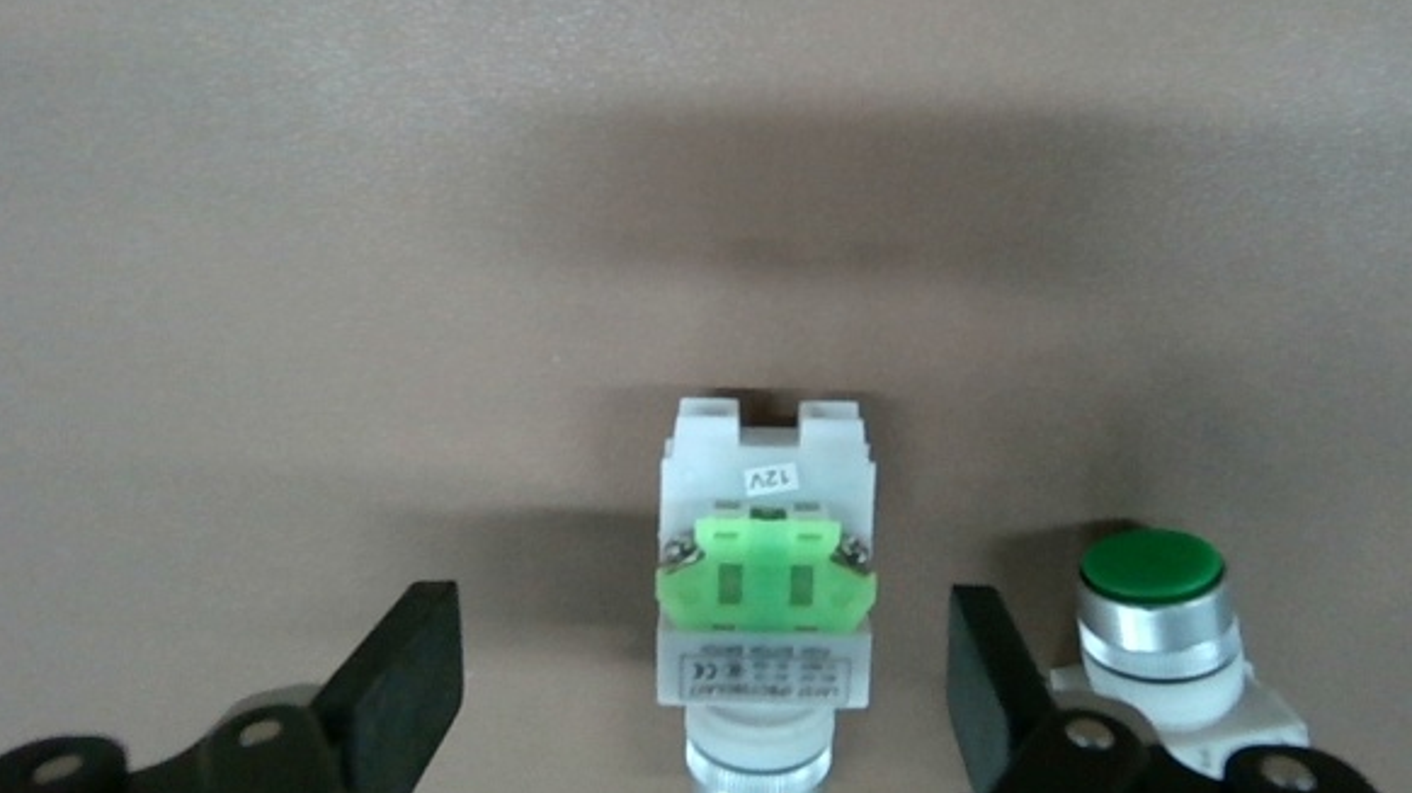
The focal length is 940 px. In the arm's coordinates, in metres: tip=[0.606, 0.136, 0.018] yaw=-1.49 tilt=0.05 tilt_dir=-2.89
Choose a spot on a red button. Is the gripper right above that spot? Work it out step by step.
Red button: pixel (760, 634)
Spot straight below the gripper: (703, 646)
Error right in the image ~ 0.010 m
Error up in the image ~ 0.004 m
Image right, in the arm's axes = (cos(yaw), sin(yaw)) = (cos(-1.49), sin(-1.49)) = (0.081, -0.997)
Image up, in the arm's axes = (-sin(yaw), cos(yaw)) = (0.997, 0.081)
Move = error right * image right + error up * image up = 0.010 * (0.081, -0.997) + 0.004 * (0.997, 0.081) = (0.005, -0.010) m
New position = tip + move = (0.606, 0.136) + (0.005, -0.010) = (0.611, 0.126) m
Length of the move = sqrt(0.005**2 + (-0.010)**2) = 0.011 m
Lined up (within 0.02 m)? 0.011 < 0.02, so yes
